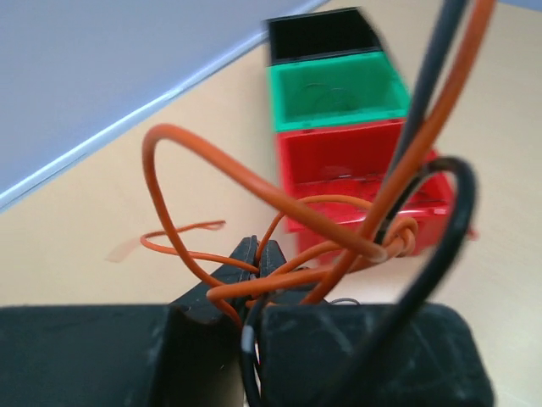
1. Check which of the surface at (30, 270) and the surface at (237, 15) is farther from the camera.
surface at (237, 15)
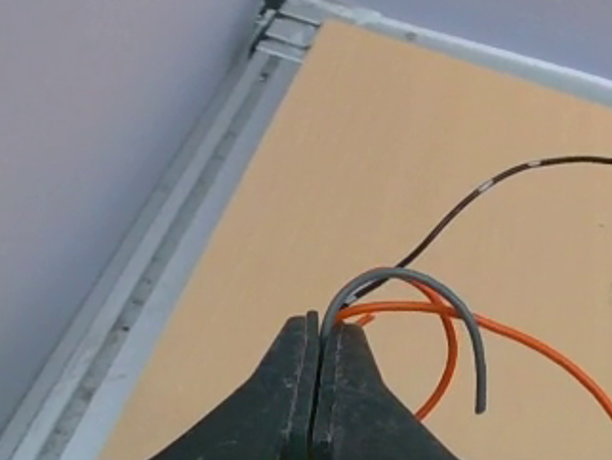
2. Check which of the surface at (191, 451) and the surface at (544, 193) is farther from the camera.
surface at (544, 193)
